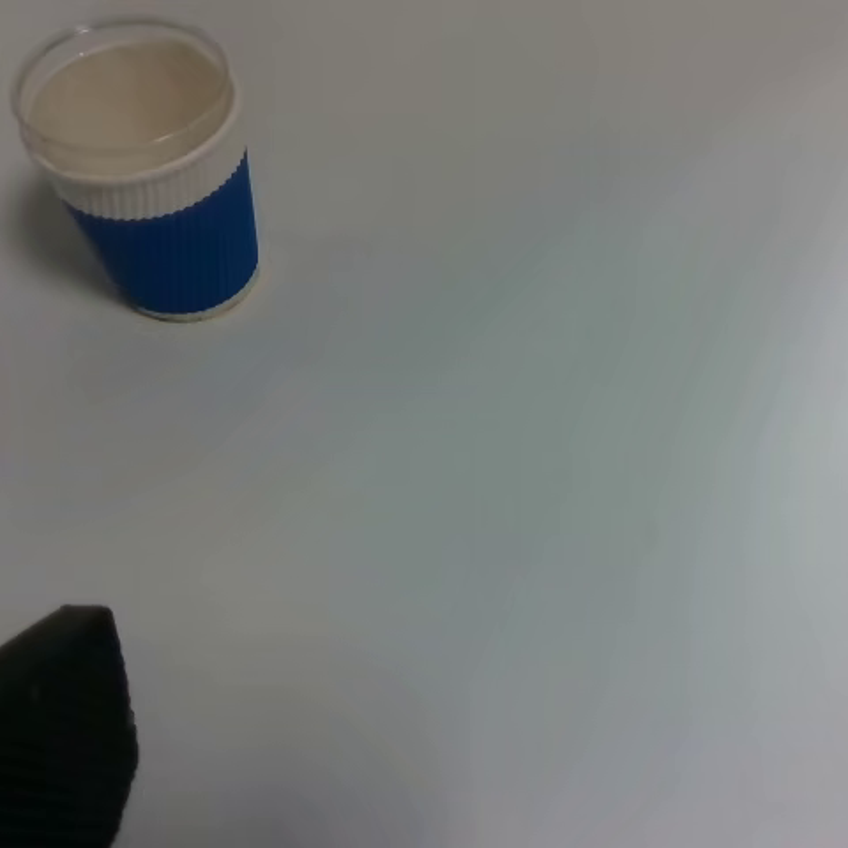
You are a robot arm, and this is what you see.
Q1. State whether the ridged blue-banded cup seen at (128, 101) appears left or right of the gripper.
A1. left

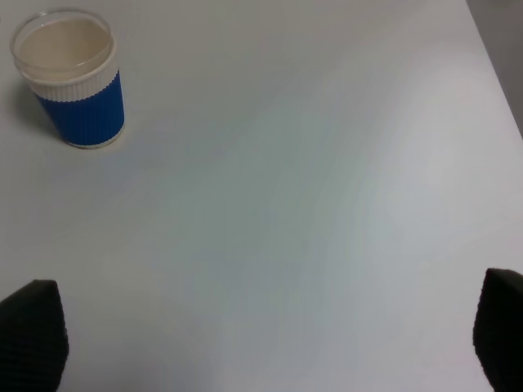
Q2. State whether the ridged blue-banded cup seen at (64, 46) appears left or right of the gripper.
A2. left

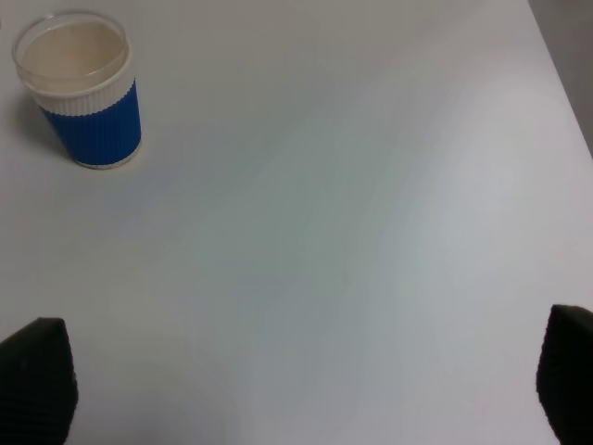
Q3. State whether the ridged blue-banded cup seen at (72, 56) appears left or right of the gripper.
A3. left

